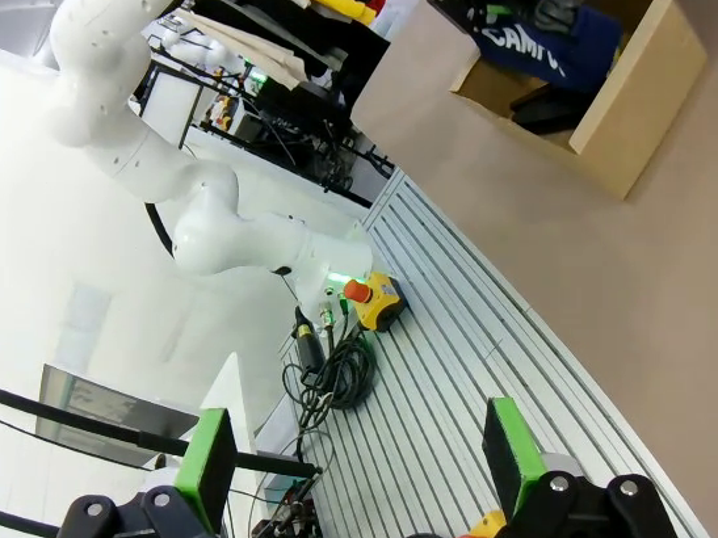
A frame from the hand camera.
How much more distant from the viewpoint is the spot at (278, 36) than the spot at (477, 455)?
Answer:
The spot at (278, 36) is 1156 mm farther back.
How far does the spot at (561, 15) lie from the point of view of this shot?
Answer:
Depth: 327 mm.
Distance between the spot at (660, 42) and the spot at (247, 335) please
Answer:
Best guess: 2167 mm.
Estimate the true distance between the spot at (477, 455) and the spot at (561, 15).
Answer:
Roughly 539 mm.
